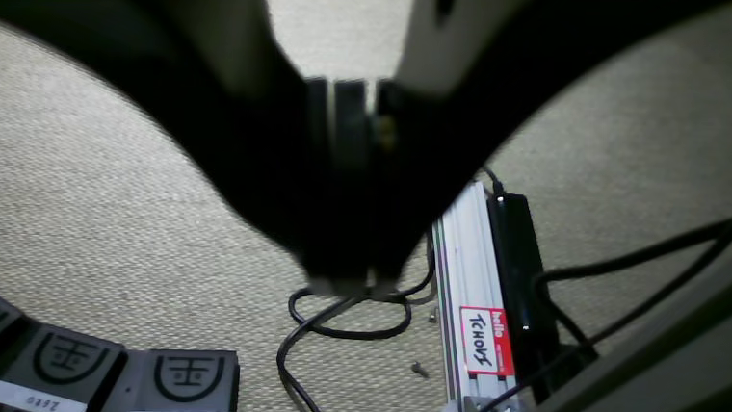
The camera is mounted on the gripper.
i need the depth for pixel (48, 136)
Answer in m.
=> 0.721 m.
i need the depth for pixel (312, 31)
Answer in m.
=> 0.973 m.
i need the depth for pixel (456, 300)
Answer in m.
=> 0.601 m.
i need the depth for pixel (481, 341)
Answer in m.
=> 0.575 m.
